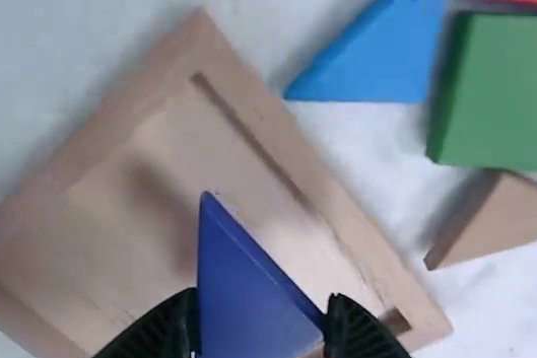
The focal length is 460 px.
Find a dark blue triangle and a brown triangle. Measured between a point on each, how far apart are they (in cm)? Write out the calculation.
Dark blue triangle: at (233, 285), depth ≈ 11.7 cm
Brown triangle: at (495, 224), depth ≈ 13.3 cm
Difference across the image ≈ 7.7 cm
Depth difference = 13.3 − 11.7 = 1.6 cm
Straight-line distance = √(difference across the image² + depth difference²) = √(7.7² + 1.6²) = 7.9 cm
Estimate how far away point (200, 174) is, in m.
0.137
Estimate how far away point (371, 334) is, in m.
0.108
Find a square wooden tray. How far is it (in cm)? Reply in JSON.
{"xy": [101, 224], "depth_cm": 14.8}
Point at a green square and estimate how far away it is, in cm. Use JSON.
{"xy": [500, 91], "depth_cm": 11.4}
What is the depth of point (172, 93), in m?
0.124
